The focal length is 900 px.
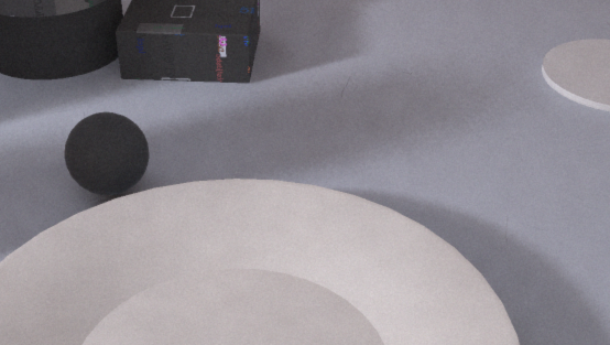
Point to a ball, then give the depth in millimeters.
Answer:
(106, 153), 415 millimeters

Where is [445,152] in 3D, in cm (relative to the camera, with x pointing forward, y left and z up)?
(47.6, -7.4, 1.0)

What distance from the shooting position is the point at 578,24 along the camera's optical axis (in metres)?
0.608

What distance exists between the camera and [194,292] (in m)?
0.376

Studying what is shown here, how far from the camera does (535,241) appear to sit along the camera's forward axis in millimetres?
414

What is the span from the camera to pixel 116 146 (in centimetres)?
41.6

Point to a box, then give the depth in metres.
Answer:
(189, 33), 0.519 metres

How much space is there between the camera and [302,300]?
1.224 feet

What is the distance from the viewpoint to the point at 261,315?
1.198 ft

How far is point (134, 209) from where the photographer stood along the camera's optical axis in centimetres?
40.1

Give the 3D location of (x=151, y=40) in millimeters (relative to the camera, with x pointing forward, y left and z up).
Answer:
(522, 88, 76)

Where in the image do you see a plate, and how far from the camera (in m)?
[228,341], 0.353 m

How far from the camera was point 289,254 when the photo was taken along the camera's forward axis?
1.289ft
